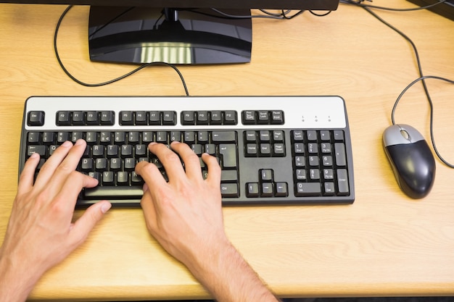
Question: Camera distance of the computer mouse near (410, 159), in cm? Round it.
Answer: Looks like 87 cm.

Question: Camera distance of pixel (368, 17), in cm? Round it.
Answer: Looks like 100 cm.

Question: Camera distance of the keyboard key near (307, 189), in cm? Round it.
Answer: Looks like 86 cm.

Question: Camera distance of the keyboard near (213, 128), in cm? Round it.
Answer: Looks like 88 cm.

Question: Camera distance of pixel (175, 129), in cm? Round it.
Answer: Looks like 87 cm.

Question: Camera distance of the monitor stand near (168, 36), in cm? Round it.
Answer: Looks like 95 cm.

